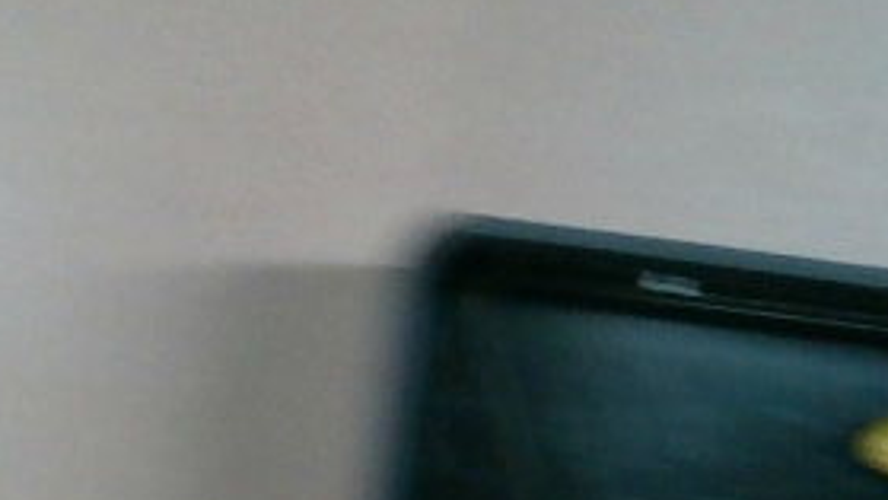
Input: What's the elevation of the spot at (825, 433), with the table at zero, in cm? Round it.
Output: 0 cm.
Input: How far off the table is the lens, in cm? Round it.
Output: 35 cm.
